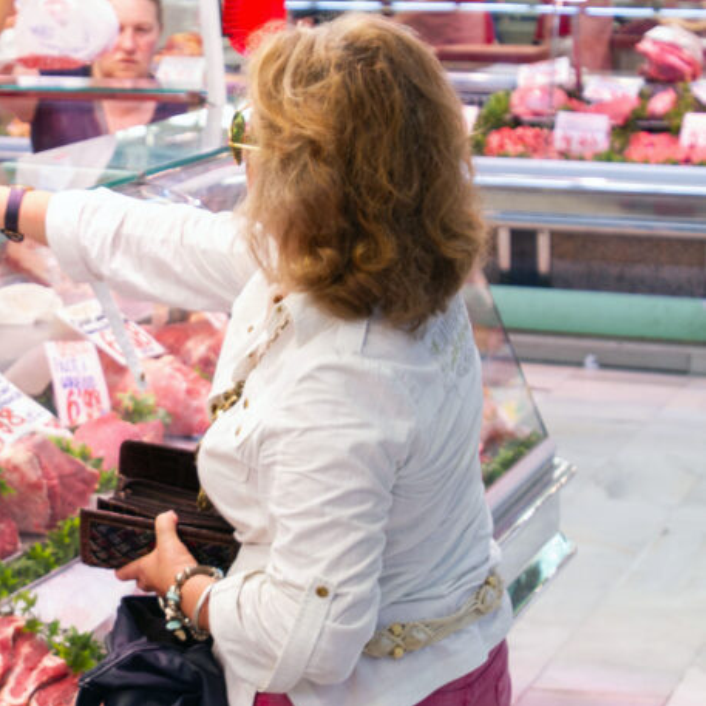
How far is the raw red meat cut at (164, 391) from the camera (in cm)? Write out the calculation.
Opposite edges: (111, 397), (208, 397)
True span ~ 20.6 cm
Apparent span = 208 - 111 = 97 px
Focal length ~ 1590 px
Distance from the camera = focal length * true span / apparent span = 1590 * 20.6 / 97 = 337.7 cm
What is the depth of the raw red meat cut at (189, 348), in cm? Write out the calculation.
Opposite edges: (153, 335), (224, 335)
True span ~ 16.0 cm
Apparent span = 224 - 153 = 71 px
Distance from the camera = focal length * true span / apparent span = 1590 * 16.0 / 71 = 358.3 cm
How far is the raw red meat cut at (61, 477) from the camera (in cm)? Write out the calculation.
Opposite edges: (53, 437), (53, 528)
True span ~ 16.8 cm
Apparent span = 528 - 437 = 91 px
Distance from the camera = focal length * true span / apparent span = 1590 * 16.8 / 91 = 293.5 cm
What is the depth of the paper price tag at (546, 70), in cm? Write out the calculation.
Opposite edges: (518, 71), (576, 73)
True span ~ 27.9 cm
Apparent span = sqrt((576 - 518)**2 + (73 - 71)**2) = 58 px
Distance from the camera = focal length * true span / apparent span = 1590 * 27.9 / 58 = 764.8 cm
